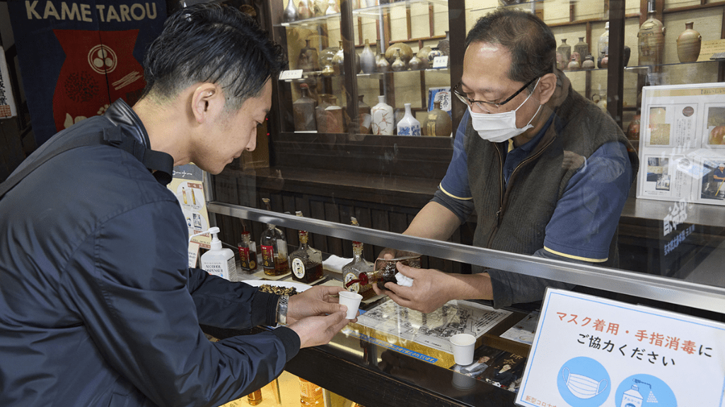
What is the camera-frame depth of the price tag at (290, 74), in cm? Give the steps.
Edges: (278, 75), (302, 74)
True span across the line of sight ≈ 8.4 cm
Span in pixels = √((302 - 278)² + (75 - 74)²) = 24 px
Focal length ≈ 500 px
Depth = focal length · true span / span in pixels = 500 · 8.4 / 24 = 175.0 cm
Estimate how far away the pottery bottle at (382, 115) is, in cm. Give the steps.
Edges: (381, 95), (383, 134)
True span across the line of sight ≈ 12.3 cm
Span in pixels = √((383 - 381)² + (134 - 95)²) = 39 px
Depth = focal length · true span / span in pixels = 500 · 12.3 / 39 = 157.7 cm
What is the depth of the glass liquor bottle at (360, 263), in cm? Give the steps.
Edges: (354, 217), (363, 300)
True span across the line of sight ≈ 27.6 cm
Span in pixels = √((363 - 354)² + (300 - 217)²) = 83 px
Depth = focal length · true span / span in pixels = 500 · 27.6 / 83 = 166.3 cm
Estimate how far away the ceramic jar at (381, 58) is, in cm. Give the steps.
Edges: (383, 45), (382, 72)
True span across the line of sight ≈ 8.7 cm
Span in pixels = √((383 - 382)² + (72 - 45)²) = 27 px
Depth = focal length · true span / span in pixels = 500 · 8.7 / 27 = 161.1 cm
